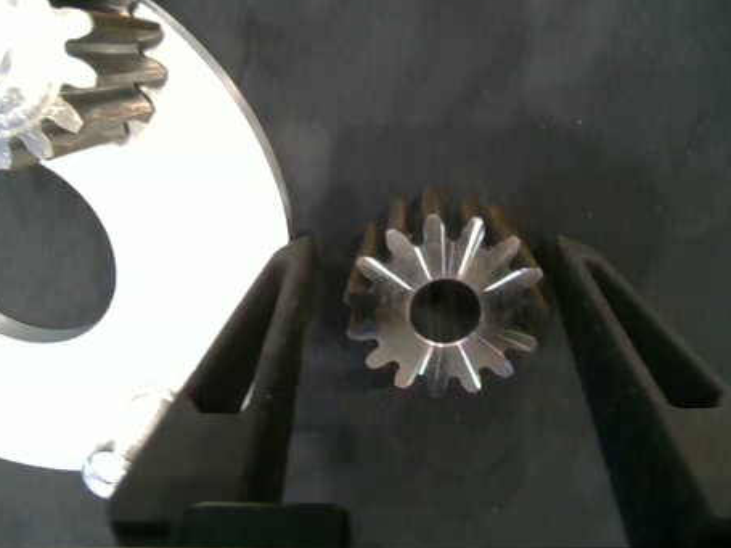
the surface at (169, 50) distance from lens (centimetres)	10.9
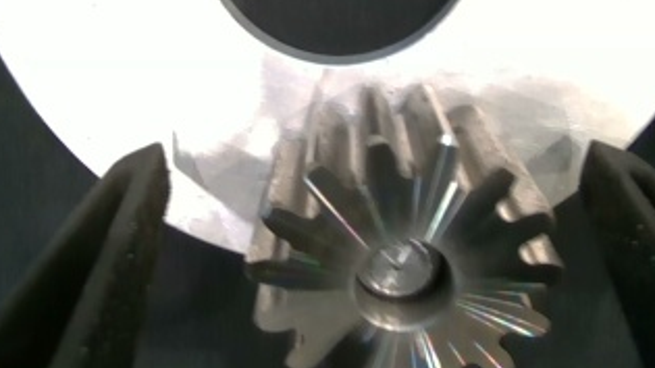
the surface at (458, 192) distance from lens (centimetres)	10.2
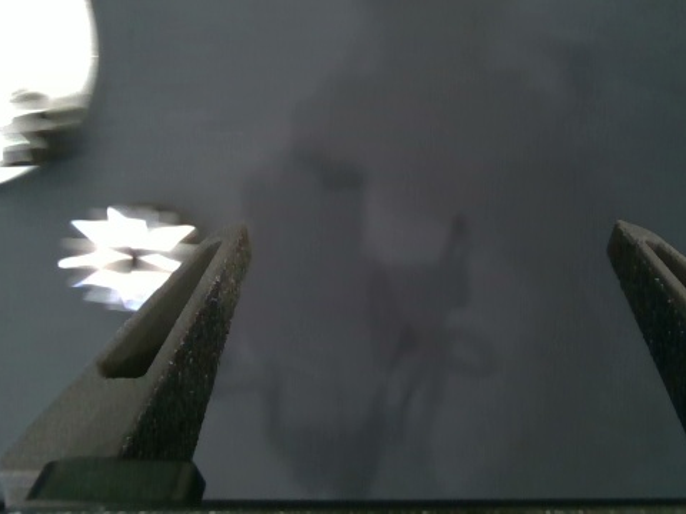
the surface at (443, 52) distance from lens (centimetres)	24.1
